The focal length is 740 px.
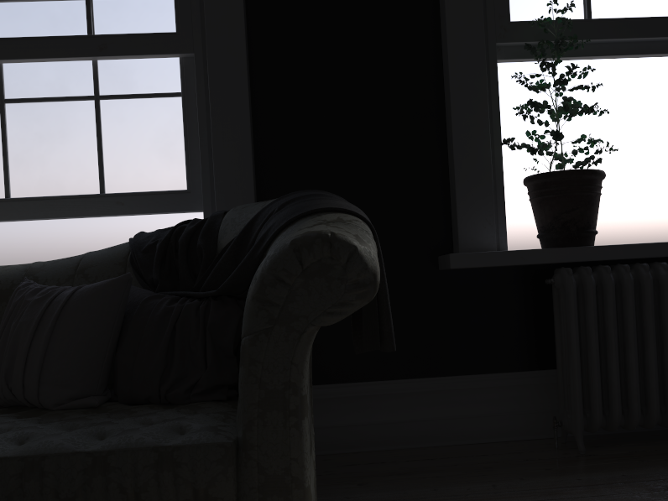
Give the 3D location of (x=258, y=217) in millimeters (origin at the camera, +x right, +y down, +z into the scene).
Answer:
(-260, -111, 2575)

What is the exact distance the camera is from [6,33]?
3.50 meters

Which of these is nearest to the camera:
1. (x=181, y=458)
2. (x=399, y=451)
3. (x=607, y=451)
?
(x=181, y=458)

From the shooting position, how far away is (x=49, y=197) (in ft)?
11.5

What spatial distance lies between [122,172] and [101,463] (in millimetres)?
1931

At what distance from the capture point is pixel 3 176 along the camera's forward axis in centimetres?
351

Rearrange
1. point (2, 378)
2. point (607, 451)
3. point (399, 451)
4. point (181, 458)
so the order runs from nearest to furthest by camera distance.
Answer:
1. point (181, 458)
2. point (2, 378)
3. point (607, 451)
4. point (399, 451)

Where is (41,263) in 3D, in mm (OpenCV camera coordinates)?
(-1157, 55, 2999)

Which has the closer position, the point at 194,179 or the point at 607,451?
the point at 607,451

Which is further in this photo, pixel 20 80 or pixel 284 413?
pixel 20 80

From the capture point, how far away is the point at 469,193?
11.4ft

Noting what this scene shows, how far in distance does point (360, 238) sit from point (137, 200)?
1.80 m

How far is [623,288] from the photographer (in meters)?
3.25

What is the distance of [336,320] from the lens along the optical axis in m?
1.91

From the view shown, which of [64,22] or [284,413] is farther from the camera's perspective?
[64,22]

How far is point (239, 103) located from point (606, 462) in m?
2.24

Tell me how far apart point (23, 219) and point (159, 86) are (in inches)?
34.3

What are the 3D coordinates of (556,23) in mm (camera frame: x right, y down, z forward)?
(1060, -1080, 3554)

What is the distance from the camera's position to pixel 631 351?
3.22m

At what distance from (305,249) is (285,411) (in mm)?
413

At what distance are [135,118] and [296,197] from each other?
1.40m

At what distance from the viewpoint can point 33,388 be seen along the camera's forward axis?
240cm

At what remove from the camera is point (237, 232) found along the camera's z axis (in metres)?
2.66
